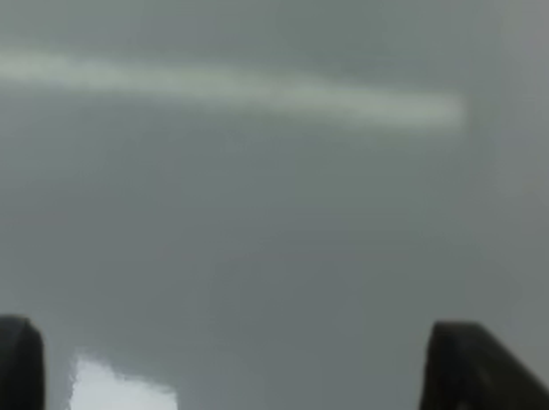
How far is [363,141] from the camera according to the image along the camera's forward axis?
0.358 m

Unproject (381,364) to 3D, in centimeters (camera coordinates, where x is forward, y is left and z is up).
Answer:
(36.1, -3.4, -5.2)

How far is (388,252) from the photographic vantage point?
0.360 metres

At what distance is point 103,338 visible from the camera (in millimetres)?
356

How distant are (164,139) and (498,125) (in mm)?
110

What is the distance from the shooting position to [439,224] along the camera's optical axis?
0.360m

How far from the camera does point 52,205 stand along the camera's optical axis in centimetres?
35.4

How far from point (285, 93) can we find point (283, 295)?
67mm

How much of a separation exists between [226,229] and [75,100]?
0.066 metres

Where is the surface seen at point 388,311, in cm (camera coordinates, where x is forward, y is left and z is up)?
(36.0, -3.7, -3.5)

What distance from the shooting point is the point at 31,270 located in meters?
0.355

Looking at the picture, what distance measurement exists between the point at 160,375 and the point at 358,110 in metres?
0.109

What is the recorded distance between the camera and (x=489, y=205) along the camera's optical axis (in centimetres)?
36.1

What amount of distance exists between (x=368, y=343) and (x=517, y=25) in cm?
11.5

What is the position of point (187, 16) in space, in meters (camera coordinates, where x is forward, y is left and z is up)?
(0.354, 0.029, 0.063)

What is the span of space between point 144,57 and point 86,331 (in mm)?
93

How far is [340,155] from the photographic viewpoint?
0.357 meters

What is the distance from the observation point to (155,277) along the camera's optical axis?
1.169 ft
